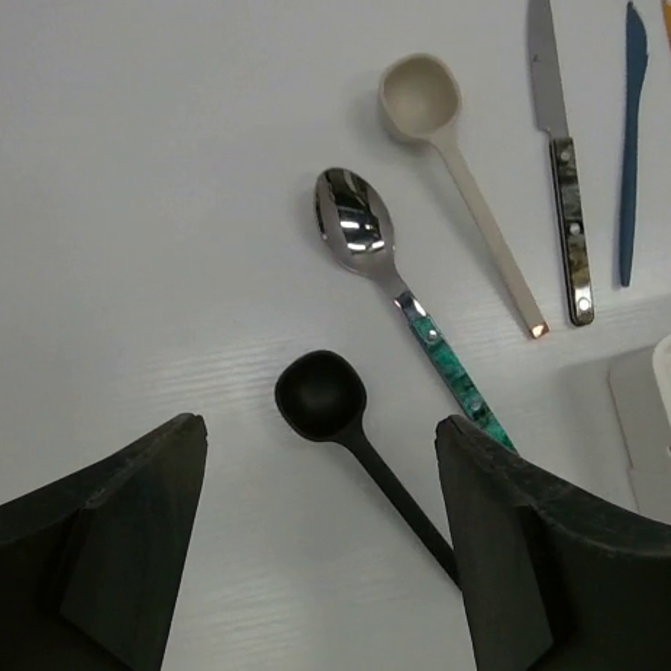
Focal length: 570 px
If the teal-handled knife at column 635, row 25 is the target, is a rightward correction in the camera view the wrong move?

no

If this photo were flipped top-to-bottom, would the teal-handled knife at column 635, row 25 appear to the left or right of the black spoon at column 319, row 390?

right

For a vector drawn from the marbled teal handle at column 445, row 361 to the black spoon at column 319, row 390 in image coordinates, does its horizontal component point right or left?

left

